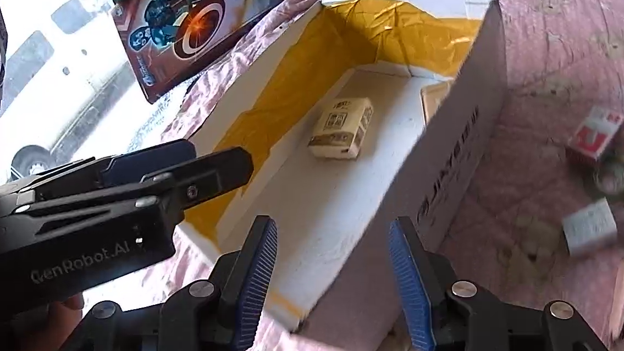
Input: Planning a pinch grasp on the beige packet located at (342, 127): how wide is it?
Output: 5.8 centimetres
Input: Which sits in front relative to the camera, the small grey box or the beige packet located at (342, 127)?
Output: the small grey box
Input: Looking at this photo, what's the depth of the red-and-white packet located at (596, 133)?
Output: 23.4 centimetres
